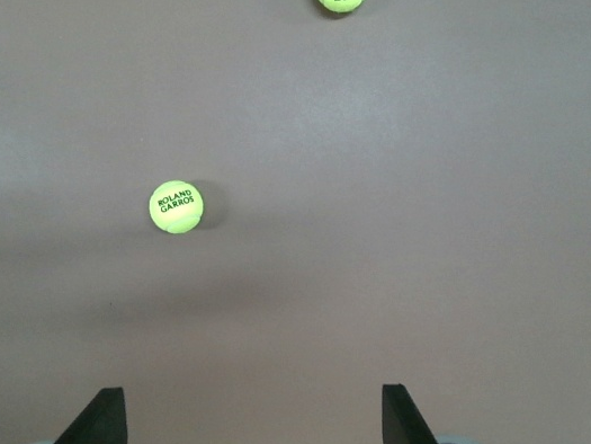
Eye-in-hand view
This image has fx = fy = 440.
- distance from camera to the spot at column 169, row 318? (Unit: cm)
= 61.5
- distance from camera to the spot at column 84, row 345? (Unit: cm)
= 61.5
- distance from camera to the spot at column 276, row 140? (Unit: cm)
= 58.6
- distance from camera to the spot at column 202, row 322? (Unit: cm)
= 61.8
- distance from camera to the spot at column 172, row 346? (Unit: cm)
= 62.1
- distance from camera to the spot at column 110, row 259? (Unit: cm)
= 59.9
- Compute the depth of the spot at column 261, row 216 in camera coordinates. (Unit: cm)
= 60.0
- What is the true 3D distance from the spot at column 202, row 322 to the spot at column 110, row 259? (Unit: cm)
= 15.6
